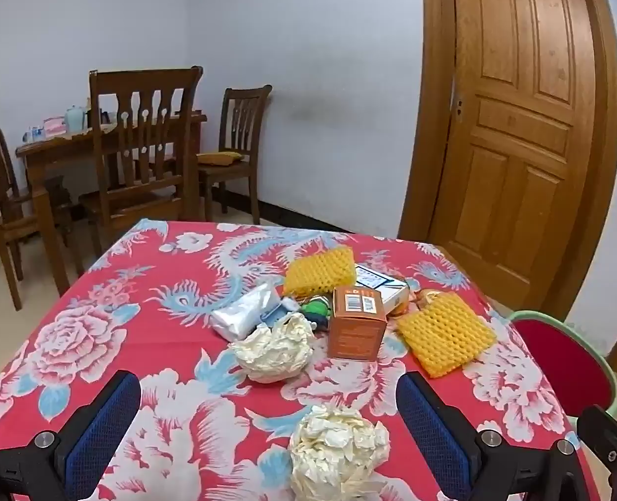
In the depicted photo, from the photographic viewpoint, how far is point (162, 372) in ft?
0.707

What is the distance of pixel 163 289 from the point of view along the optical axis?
1.054 feet

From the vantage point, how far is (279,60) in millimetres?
1649

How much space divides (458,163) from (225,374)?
1.625 metres

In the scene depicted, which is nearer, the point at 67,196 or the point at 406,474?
the point at 406,474

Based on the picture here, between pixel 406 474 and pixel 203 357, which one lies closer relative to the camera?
pixel 406 474

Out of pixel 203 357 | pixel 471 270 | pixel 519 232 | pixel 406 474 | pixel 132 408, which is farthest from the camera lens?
pixel 471 270

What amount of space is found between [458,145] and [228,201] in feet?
5.429

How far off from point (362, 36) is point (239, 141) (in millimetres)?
1034

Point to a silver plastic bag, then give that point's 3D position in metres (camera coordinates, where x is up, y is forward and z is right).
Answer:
(246, 313), at (-0.056, 0.264, -0.055)

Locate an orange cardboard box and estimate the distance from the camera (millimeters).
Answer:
(355, 325), 240 millimeters

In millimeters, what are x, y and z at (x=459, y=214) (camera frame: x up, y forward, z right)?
(214, 1533, 839)

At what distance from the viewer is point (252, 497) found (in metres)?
0.136

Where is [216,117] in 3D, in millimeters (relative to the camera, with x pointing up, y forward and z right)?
(1035, 2103, -669)

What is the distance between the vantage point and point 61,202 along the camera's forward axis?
3.460 ft

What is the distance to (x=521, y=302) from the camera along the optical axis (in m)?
1.355

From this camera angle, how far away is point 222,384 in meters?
0.216

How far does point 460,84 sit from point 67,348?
181.9cm

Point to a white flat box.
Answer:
(381, 286)

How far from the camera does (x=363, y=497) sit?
0.471 feet
